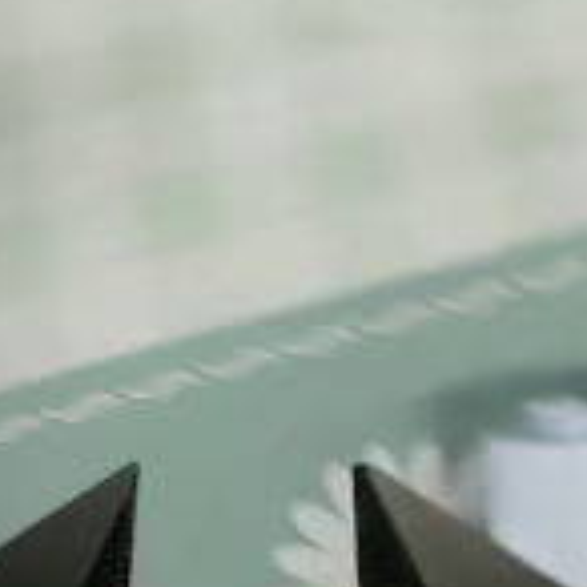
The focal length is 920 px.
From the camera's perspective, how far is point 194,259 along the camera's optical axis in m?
0.428

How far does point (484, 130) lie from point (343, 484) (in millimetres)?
177

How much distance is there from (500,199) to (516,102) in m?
0.048

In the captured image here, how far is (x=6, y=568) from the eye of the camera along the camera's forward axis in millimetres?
135

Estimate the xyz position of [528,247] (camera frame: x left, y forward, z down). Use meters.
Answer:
(-0.106, 0.426, -0.021)

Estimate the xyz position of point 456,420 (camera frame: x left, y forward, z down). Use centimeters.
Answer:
(-7.1, 40.6, 5.5)

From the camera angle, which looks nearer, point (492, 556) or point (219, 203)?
point (492, 556)

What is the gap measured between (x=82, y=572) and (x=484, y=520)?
27.8 centimetres

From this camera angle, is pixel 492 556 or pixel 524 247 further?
pixel 524 247

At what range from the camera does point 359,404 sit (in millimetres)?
408

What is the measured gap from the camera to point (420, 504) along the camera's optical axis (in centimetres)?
17.2

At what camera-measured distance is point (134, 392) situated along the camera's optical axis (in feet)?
1.357

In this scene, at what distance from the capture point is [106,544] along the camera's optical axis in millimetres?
158

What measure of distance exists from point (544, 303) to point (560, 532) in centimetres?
10.0

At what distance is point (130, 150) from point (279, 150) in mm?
72

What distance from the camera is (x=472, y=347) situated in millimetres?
414

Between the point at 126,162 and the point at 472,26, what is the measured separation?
17.9cm

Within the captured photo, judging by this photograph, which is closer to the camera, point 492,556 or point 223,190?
point 492,556

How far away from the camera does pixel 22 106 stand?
45.2 centimetres

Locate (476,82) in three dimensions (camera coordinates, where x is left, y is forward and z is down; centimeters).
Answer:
(-8.6, 44.5, -10.0)

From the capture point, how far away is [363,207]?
0.433 m
